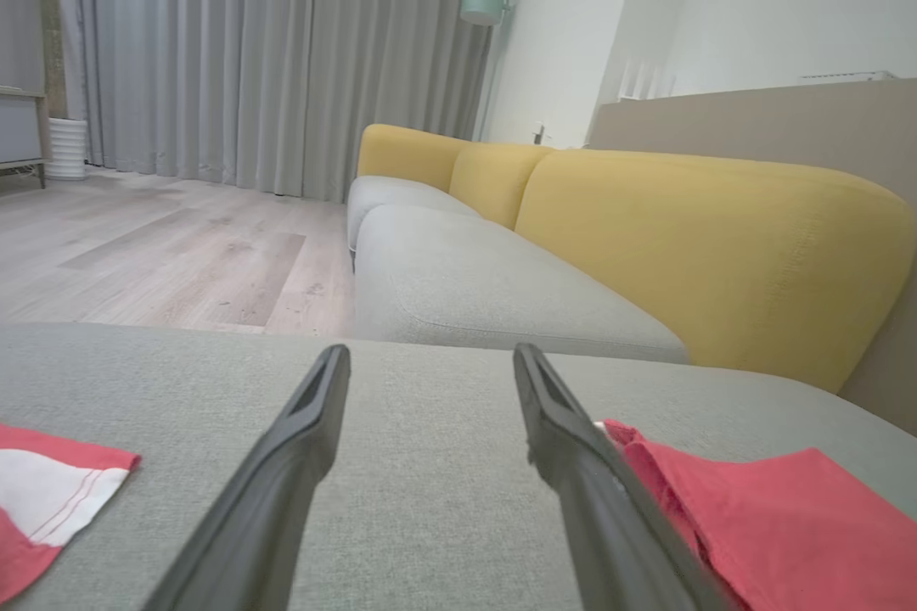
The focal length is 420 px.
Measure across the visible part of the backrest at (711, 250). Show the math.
True size ≈ 40.2 cm
Edge pixels: (691, 354), (730, 159)
Size in pixels = √((730 − 691)² + (354 − 159)²) = 199 px
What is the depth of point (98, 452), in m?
0.219
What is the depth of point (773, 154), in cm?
98.2
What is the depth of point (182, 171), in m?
3.219
